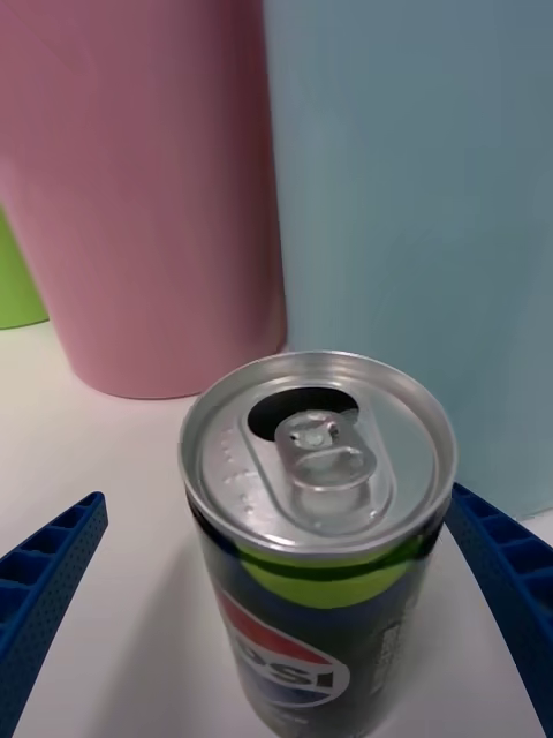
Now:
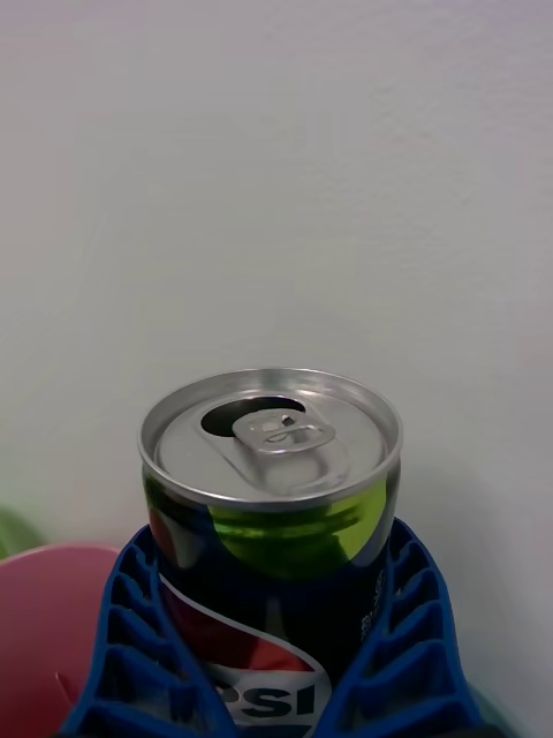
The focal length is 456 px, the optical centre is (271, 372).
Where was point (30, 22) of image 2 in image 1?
out of view
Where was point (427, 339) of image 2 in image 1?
out of view
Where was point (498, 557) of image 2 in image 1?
out of view
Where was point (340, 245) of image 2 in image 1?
out of view
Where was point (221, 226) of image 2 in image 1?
out of view
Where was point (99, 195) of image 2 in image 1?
out of view
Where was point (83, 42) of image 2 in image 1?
out of view
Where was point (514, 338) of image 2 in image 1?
out of view
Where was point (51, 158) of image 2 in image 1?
out of view
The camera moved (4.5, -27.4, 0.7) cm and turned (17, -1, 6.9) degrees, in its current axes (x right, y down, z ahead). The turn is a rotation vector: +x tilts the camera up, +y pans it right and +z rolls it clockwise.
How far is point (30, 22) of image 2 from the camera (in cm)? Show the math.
Match in image 1: out of view, so can't triangulate
Depth by eye: about 19.4 cm
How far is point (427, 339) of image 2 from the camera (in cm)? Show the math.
Match in image 1: out of view, so can't triangulate
Depth by eye: about 16.7 cm
